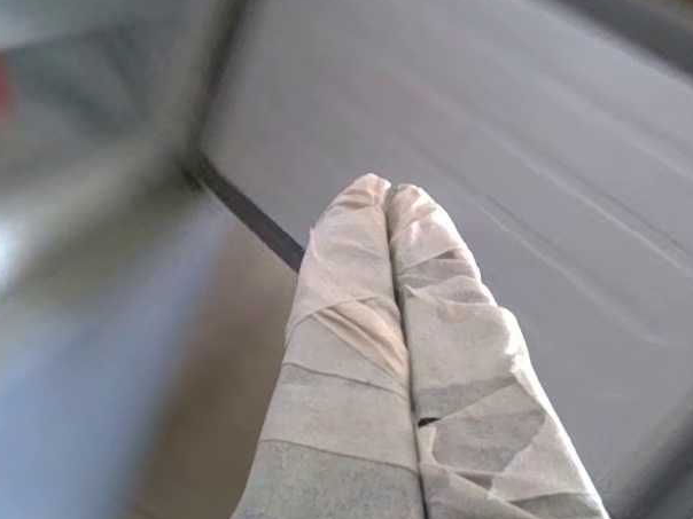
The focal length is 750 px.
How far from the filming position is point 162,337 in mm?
906

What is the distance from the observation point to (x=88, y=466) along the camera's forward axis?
0.830 metres

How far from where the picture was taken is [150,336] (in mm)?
862

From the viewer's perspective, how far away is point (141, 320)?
0.816 metres

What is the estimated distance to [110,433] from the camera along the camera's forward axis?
0.855 metres

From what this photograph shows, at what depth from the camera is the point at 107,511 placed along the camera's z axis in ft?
3.139
